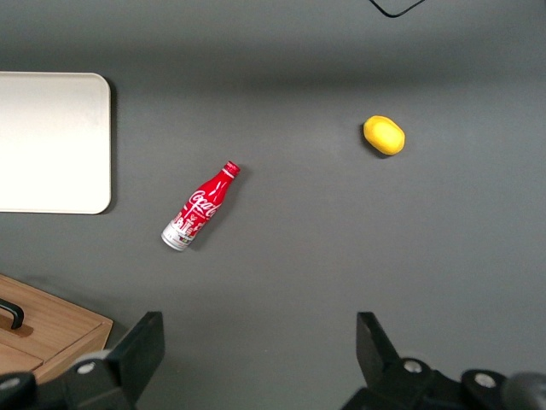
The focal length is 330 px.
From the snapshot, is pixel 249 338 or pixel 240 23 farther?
pixel 249 338

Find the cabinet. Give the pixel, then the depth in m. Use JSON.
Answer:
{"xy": [52, 328], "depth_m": 0.574}

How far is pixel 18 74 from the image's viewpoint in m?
0.629

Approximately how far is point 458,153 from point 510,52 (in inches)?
8.45

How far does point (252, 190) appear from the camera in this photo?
2.123 ft

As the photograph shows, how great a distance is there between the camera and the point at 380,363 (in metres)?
0.105

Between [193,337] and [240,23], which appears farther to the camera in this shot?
[193,337]

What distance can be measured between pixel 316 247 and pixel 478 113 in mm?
411

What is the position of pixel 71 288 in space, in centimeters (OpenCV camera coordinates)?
(-41.8, 16.8, 66.2)

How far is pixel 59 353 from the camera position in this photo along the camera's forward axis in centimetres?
52.6

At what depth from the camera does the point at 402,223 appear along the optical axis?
65.0cm

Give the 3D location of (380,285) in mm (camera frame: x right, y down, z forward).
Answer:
(209, 161, 659)

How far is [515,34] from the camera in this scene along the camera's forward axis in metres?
0.626

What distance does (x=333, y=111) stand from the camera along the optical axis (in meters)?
0.636

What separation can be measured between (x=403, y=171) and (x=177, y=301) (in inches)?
20.51

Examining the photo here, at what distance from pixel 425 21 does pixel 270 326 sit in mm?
670

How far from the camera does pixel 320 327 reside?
0.665 metres
